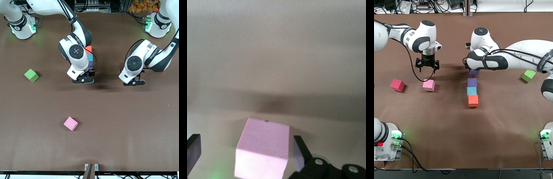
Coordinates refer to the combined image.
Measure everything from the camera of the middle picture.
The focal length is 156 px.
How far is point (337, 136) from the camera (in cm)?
21.6
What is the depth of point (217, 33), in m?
0.184
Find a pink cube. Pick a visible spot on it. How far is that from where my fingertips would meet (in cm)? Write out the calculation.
Where the fingertips would meet: at (246, 143), depth ≈ 16.4 cm
Pink cube: at (263, 150), depth ≈ 18.2 cm
Ahead = object depth - fingertip depth = 18.2 - 16.4 = 1.8 cm
Right of the fingertips ≈ 1.9 cm
Down from the fingertips ≈ 1.6 cm
Distance = √(ahead² + right² + down²) = √(1.8² + 1.9² + 1.6²) = 3.1 cm
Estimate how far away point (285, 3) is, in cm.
15.5
